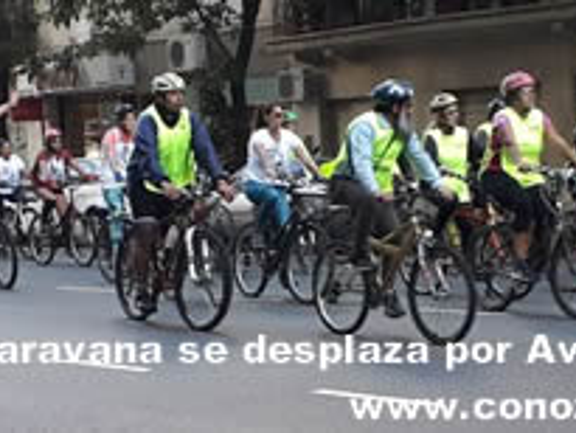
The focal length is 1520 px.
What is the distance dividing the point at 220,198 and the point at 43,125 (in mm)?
27453

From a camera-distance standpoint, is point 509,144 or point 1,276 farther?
point 1,276

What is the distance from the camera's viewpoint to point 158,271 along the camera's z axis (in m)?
10.0

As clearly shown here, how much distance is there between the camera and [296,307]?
10926 millimetres

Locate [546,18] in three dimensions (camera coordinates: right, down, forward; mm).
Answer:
(3718, -2849, 21766)

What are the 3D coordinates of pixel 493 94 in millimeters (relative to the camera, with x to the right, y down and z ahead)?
(3353, -1998, 24764)

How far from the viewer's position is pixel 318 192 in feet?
41.1

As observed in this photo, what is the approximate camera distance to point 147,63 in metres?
31.7

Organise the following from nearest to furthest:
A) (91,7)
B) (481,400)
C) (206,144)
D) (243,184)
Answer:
(481,400) → (206,144) → (243,184) → (91,7)

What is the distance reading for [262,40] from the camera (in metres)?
28.9

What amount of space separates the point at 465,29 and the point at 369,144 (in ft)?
49.0

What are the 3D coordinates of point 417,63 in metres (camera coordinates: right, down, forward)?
(2.19, -2.59, 25.66)

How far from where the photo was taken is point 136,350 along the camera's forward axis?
917 cm

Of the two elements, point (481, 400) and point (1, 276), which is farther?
point (1, 276)

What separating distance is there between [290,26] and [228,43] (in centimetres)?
163

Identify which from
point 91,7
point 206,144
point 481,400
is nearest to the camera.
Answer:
point 481,400

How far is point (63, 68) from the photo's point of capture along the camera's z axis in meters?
24.9

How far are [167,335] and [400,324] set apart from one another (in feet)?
4.87

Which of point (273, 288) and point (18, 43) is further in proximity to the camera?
point (18, 43)

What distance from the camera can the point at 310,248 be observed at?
431 inches

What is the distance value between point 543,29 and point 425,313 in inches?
584

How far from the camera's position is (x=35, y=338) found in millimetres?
9957

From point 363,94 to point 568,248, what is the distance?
1756 centimetres
